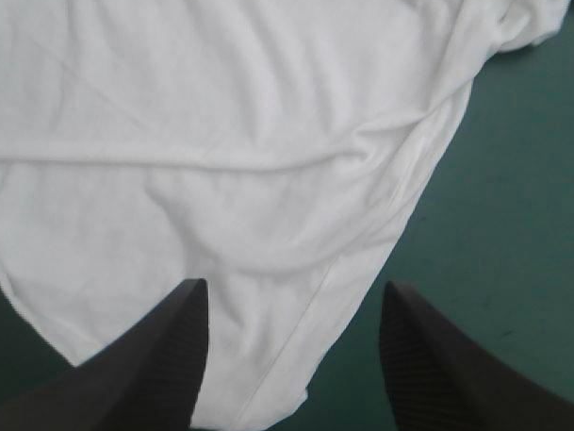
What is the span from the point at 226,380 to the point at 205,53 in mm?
229

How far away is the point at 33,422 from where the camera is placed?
0.06 meters

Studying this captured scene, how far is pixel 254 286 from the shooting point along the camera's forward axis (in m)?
0.32

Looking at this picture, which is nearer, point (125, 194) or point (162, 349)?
point (162, 349)

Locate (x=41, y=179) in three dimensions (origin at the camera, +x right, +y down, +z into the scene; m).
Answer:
(-0.174, -0.026, 0.333)

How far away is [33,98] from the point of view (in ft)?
1.12

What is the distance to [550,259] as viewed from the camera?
1.023 ft

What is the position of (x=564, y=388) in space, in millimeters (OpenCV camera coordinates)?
(180, 112, 310)

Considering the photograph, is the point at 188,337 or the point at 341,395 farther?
the point at 341,395

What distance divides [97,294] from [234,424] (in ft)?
0.42

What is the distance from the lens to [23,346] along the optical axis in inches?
13.56

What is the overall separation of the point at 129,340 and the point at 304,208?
0.23m

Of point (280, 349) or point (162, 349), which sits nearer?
point (162, 349)

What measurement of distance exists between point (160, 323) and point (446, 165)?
0.27 m

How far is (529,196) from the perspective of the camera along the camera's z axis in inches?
12.35

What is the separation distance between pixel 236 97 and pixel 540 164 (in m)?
0.21

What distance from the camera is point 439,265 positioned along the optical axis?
31.8 centimetres

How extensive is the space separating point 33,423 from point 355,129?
0.28 metres

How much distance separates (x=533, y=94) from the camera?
315mm

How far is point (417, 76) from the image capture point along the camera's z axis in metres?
0.32

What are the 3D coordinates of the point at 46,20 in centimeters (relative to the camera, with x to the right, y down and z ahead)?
(-17.8, -14.5, 34.2)
